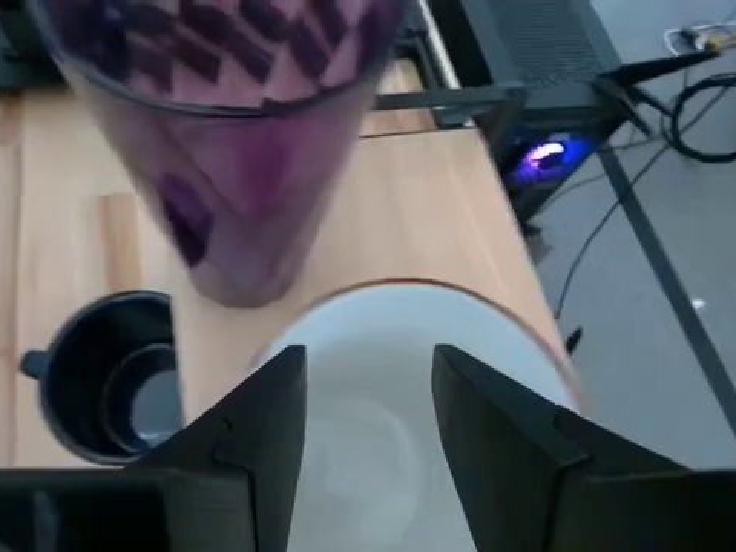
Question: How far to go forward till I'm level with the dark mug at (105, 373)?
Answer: 21.0 cm

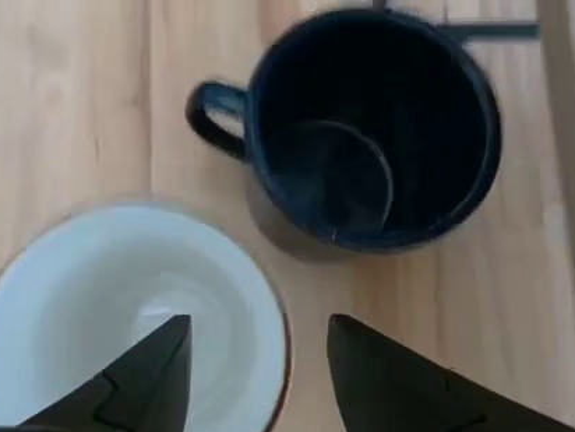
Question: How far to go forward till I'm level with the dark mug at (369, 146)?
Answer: 17.1 cm

